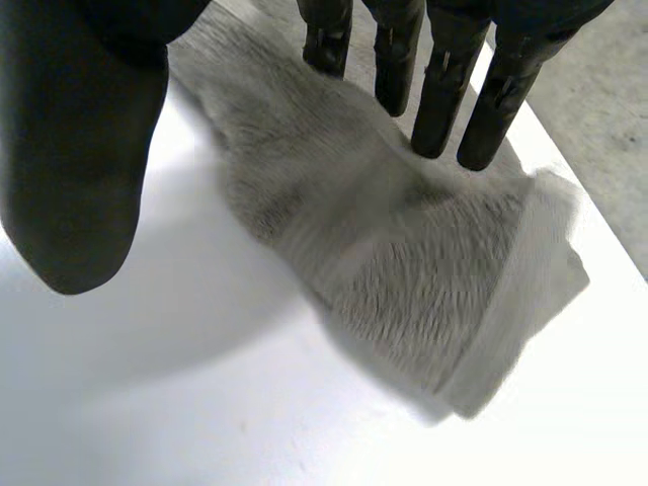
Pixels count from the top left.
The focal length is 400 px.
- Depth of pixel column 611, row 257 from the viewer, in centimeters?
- 49.7 cm
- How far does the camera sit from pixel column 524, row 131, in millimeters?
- 523 mm
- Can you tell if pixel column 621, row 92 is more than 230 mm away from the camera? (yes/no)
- yes
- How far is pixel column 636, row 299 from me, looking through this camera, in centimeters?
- 47.5 cm
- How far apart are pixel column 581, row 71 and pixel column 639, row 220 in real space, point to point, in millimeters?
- 220 mm
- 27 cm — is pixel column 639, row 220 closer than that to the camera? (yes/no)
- no
